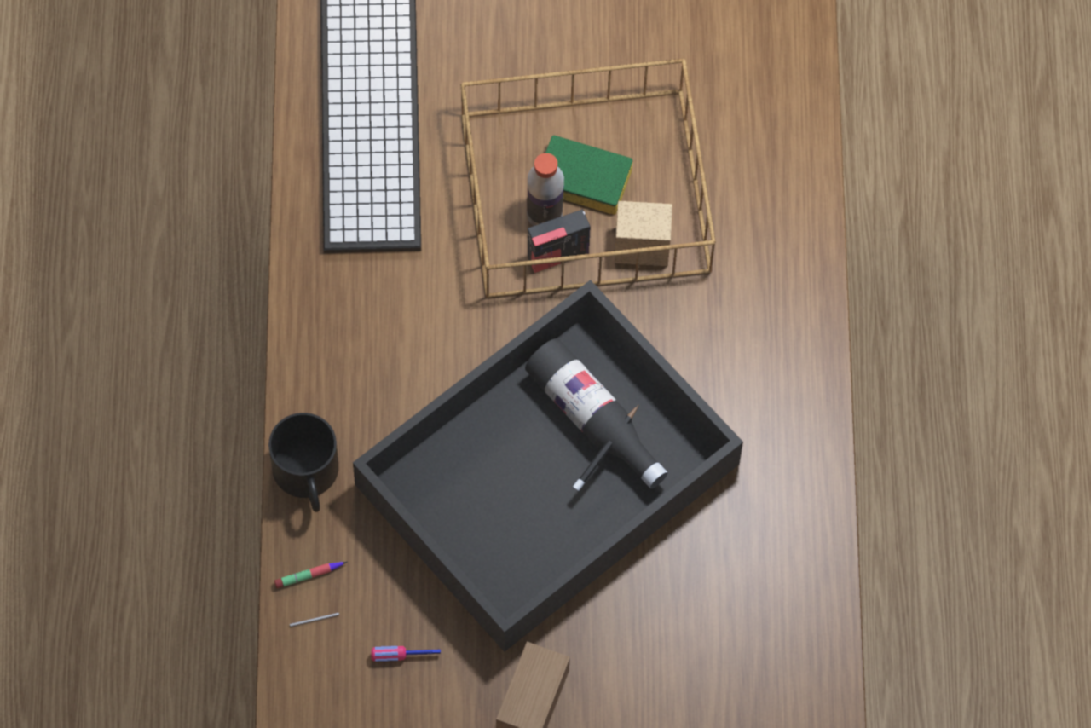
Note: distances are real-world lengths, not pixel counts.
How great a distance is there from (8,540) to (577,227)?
4.008ft

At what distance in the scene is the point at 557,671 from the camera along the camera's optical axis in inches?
180.52

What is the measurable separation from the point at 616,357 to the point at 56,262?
1.27 meters

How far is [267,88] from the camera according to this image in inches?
231.39

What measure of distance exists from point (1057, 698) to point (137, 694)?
4.497 ft

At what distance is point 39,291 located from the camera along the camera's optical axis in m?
5.73

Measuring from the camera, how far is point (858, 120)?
19.248 feet

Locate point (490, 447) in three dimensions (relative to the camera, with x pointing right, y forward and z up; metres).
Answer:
(-0.071, 4.762, -0.109)

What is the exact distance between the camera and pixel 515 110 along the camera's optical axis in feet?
16.28

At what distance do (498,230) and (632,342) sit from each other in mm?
266

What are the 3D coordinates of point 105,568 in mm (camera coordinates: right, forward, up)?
(-665, 5538, -308)

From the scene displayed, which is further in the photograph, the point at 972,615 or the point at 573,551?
the point at 972,615

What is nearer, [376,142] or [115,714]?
[376,142]

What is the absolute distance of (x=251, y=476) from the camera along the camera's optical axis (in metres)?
5.60

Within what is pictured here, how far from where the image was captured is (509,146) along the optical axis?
4946 mm

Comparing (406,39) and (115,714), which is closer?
(406,39)

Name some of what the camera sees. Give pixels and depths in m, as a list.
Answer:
- bottle (591, 407): 4.723 m
- sponge (591, 174): 4.895 m

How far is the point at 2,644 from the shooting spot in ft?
18.00
